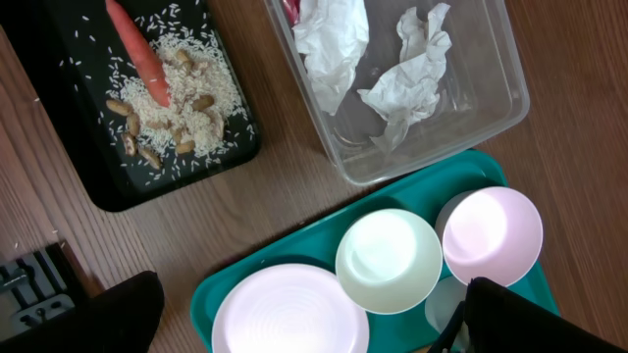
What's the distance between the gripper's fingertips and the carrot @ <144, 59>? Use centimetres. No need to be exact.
Around 32 centimetres, I'd say.
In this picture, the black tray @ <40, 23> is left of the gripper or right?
It's left for the black tray @ <40, 23>.
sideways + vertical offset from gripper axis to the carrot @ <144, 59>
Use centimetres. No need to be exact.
Move the gripper 17 centimetres left and 4 centimetres up.
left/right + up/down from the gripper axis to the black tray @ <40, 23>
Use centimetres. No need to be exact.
Move 29 centimetres left and 7 centimetres up.
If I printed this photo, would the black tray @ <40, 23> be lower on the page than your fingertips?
No.
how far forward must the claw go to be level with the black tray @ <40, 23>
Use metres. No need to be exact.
Roughly 0.29 metres ahead of the tips.
